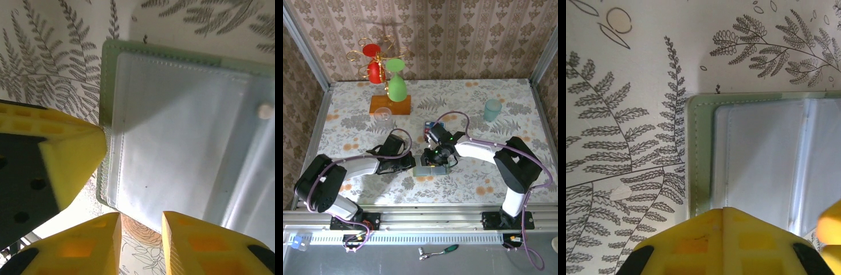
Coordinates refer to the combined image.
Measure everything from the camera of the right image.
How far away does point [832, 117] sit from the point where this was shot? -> about 139 mm
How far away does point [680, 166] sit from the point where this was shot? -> about 95 mm
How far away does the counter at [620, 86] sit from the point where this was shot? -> about 75 mm
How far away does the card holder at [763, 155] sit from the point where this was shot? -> about 112 mm
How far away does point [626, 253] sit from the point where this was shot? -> about 90 mm
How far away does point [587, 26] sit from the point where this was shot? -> about 67 mm
